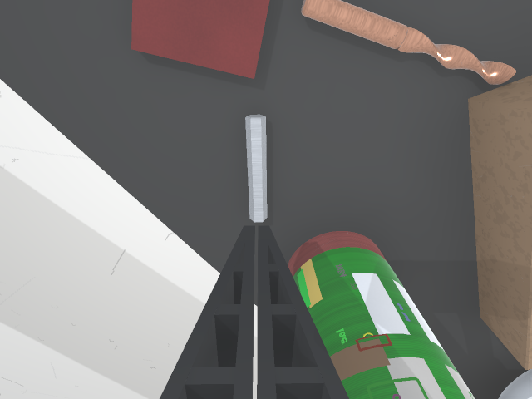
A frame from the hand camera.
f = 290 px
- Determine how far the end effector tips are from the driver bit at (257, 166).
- The straight-line distance between the gripper tips and the driver bit at (257, 166) is 3.9 cm.
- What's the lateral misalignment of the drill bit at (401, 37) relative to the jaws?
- Measured sideways from the fingers, the position of the drill bit at (401, 37) is 5.7 cm right.
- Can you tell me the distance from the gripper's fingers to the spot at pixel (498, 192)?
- The gap between the jaw tips and the spot at pixel (498, 192) is about 11.4 cm.
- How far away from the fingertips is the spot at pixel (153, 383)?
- The gap between the jaw tips and the spot at pixel (153, 383) is about 17.7 cm.
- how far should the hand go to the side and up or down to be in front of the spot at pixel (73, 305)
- You point straight at the spot at pixel (73, 305) after moving 11.3 cm left and 7.2 cm down.
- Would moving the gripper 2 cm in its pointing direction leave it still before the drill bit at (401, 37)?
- Yes
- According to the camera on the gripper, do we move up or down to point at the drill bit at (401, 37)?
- To line up on the drill bit at (401, 37), the camera view shows the gripper should go up.
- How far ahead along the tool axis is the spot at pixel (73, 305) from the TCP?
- Measured along the approach axis, the fingertips are short of the spot at pixel (73, 305) by 4.1 cm.
